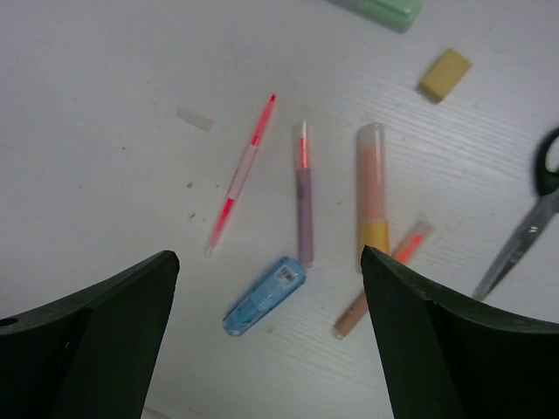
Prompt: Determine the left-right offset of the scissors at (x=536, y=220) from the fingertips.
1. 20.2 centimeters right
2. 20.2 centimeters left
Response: 1

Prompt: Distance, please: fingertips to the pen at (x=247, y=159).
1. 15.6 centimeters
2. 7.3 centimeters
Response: 1

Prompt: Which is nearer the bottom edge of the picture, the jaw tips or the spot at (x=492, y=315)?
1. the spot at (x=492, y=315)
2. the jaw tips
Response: 1

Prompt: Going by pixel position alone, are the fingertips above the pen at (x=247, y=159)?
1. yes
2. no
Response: 2

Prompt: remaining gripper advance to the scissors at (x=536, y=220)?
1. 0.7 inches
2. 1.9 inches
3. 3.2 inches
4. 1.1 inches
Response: 3

